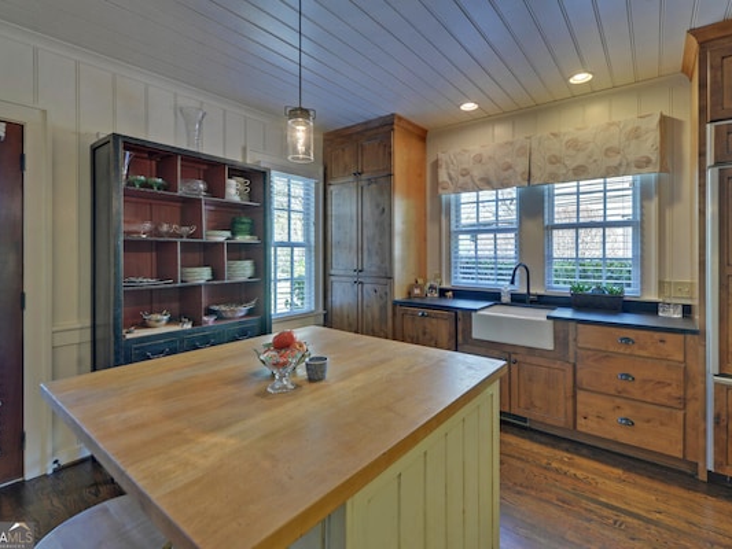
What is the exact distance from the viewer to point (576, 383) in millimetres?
2710

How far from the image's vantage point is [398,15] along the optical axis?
2.11 meters

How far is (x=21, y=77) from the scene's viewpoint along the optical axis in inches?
95.9

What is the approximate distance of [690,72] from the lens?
253 centimetres

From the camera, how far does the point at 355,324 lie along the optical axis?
4.02 metres

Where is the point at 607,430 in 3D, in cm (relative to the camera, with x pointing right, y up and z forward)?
(165, -106, 257)

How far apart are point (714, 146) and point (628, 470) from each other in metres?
2.03

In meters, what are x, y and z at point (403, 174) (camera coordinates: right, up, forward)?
(0.36, 0.95, 3.76)

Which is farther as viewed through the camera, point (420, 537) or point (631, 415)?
point (631, 415)

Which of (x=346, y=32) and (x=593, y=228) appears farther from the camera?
(x=593, y=228)

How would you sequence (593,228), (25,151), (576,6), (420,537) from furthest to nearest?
(593,228), (25,151), (576,6), (420,537)

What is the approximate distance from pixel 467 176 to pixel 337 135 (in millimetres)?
1416

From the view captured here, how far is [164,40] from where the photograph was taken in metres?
2.44

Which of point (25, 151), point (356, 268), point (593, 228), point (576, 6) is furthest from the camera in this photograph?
point (356, 268)

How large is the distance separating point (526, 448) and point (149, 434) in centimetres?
251

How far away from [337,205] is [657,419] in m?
3.22

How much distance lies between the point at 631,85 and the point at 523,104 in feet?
2.60

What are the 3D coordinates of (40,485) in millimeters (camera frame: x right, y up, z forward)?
(-1907, -1242, 2465)

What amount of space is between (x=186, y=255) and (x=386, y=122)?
210 centimetres

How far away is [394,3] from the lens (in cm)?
201

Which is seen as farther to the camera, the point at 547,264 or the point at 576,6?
the point at 547,264

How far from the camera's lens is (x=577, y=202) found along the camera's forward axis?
3.19 meters

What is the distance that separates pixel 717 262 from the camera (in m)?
2.12
